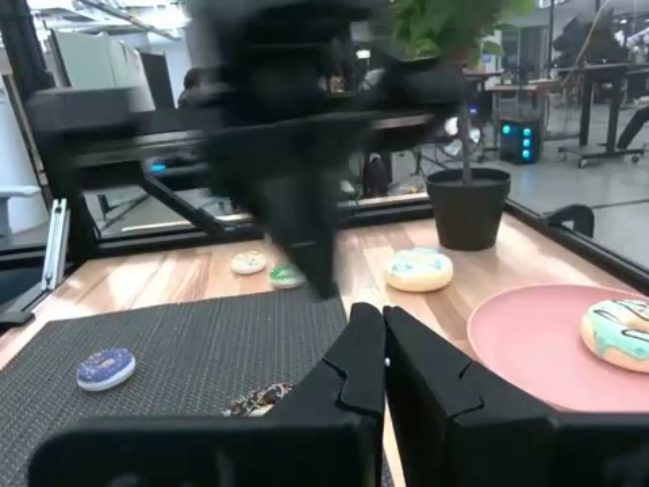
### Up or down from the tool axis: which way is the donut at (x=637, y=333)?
down

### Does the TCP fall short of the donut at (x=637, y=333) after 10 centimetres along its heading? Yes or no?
Yes.

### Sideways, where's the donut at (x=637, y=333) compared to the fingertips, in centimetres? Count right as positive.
22.4

